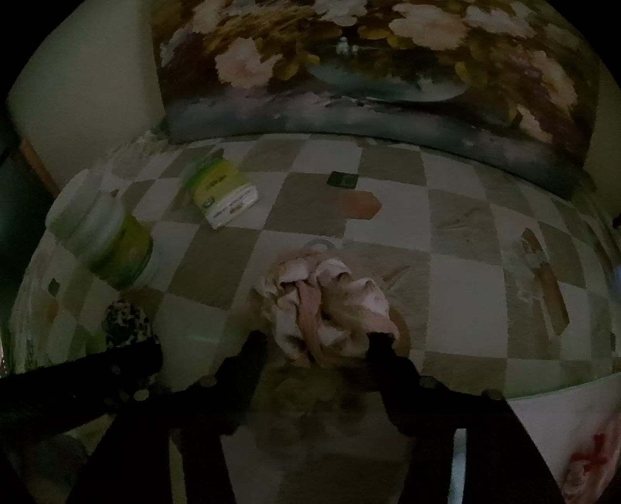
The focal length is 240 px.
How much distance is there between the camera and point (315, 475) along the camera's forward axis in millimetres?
92

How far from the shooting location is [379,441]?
0.321 ft

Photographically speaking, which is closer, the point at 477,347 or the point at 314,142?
the point at 477,347

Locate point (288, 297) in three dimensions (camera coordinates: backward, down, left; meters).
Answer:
(-0.116, 0.012, 0.013)

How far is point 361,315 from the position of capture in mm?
107

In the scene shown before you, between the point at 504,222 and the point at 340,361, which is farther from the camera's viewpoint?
the point at 504,222

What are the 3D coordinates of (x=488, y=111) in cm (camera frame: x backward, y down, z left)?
(-15.1, -16.4, -17.7)

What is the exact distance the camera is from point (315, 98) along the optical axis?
0.202 metres

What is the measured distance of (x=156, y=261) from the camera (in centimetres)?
16.5

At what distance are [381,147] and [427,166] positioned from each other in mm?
50

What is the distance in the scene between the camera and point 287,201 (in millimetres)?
181

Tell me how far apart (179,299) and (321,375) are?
110 millimetres

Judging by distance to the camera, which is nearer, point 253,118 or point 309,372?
point 309,372

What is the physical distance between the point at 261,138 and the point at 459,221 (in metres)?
0.223

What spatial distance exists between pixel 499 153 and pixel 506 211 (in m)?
0.084

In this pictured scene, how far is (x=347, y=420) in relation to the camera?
4.16 inches

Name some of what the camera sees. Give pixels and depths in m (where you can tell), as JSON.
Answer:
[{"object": "floral painting", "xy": [369, 58]}, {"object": "green tissue pack", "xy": [225, 194], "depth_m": 0.162}, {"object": "leopard cloth", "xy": [126, 324], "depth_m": 0.107}, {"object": "green label", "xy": [113, 240], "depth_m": 0.116}, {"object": "pink ruffled cloth", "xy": [330, 306], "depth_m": 0.113}]

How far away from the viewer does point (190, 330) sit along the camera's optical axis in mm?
138
